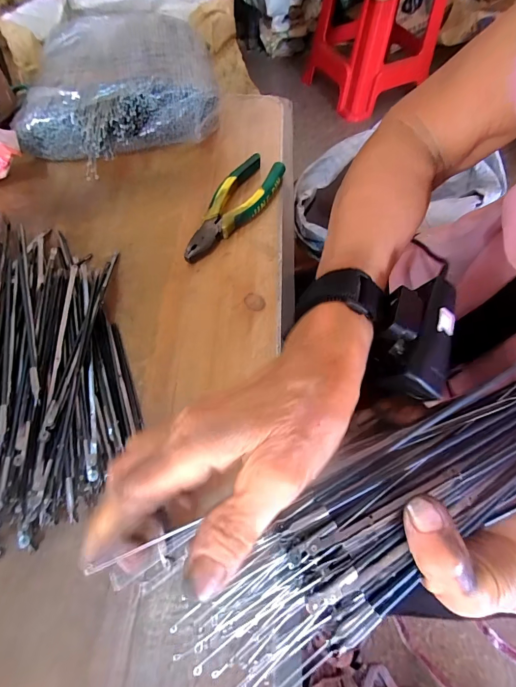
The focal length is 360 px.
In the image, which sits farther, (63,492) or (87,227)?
(87,227)

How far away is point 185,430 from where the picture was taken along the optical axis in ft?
0.542

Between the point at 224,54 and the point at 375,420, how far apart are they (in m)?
0.583

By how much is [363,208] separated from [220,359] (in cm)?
16.5

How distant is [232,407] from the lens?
16.6 centimetres

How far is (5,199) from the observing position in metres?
0.393

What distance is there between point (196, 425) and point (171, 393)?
0.139 meters

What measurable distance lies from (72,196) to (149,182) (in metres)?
0.086

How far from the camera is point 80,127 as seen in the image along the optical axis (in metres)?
0.373

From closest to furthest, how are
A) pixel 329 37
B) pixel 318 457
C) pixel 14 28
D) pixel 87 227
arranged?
pixel 318 457, pixel 87 227, pixel 14 28, pixel 329 37

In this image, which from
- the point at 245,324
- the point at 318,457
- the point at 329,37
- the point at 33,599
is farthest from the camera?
the point at 329,37

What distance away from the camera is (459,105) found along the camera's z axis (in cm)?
22.7

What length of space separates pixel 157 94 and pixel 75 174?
13.5 centimetres

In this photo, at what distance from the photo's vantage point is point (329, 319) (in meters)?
0.194

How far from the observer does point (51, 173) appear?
0.409m

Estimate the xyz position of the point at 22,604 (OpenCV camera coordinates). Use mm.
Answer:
(-147, 162, 240)

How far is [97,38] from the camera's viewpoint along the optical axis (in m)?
0.406

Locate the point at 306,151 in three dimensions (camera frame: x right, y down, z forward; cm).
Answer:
(18.1, -72.3, 129.5)

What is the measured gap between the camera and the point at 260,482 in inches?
6.13

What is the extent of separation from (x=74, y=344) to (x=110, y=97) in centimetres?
26.9

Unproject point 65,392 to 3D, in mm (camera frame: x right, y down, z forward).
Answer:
(-143, 35, 270)

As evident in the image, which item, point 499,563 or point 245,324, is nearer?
point 499,563

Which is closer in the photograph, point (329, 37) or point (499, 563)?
point (499, 563)
